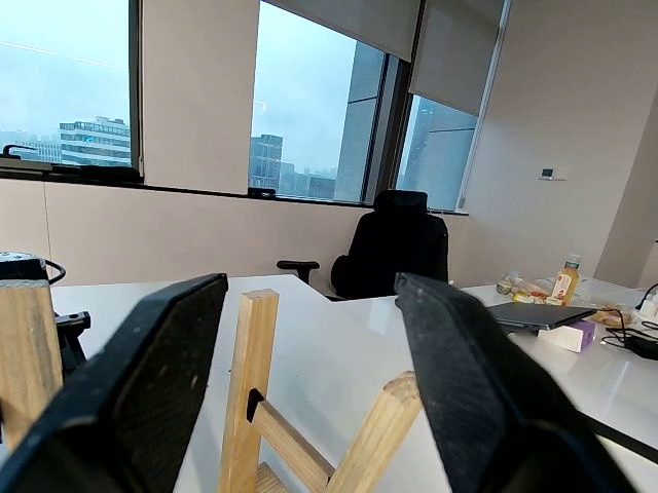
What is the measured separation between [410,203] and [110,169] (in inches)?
52.59

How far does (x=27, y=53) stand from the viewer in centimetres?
108.9

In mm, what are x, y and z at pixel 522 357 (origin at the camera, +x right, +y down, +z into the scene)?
(40, 18, 61)

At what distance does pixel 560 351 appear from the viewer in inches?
30.71

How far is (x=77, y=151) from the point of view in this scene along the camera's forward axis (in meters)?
1.249

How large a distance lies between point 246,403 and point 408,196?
4.927 ft

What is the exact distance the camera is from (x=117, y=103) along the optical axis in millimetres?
1257

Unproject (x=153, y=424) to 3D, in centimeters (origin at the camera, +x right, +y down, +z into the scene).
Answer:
(-3.3, 3.2, 6.2)

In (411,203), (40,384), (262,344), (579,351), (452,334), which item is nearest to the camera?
(452,334)

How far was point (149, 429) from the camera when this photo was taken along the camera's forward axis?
61mm

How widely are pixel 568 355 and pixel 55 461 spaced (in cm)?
99.0

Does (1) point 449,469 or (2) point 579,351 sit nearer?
(1) point 449,469

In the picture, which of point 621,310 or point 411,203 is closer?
point 621,310

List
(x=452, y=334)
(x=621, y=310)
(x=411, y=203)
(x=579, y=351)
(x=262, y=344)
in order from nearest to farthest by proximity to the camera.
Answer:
(x=452, y=334) < (x=262, y=344) < (x=579, y=351) < (x=621, y=310) < (x=411, y=203)

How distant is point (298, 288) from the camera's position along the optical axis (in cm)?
96.4

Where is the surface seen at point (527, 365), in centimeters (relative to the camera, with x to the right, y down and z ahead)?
(4.0, 1.9, 6.0)

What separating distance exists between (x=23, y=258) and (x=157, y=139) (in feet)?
3.999

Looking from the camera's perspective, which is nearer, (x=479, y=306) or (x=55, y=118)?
(x=479, y=306)

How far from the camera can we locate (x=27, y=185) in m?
1.060

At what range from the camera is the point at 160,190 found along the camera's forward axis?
1271 millimetres

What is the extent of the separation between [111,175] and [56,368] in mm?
1286

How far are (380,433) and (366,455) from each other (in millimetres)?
15

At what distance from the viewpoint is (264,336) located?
0.922ft
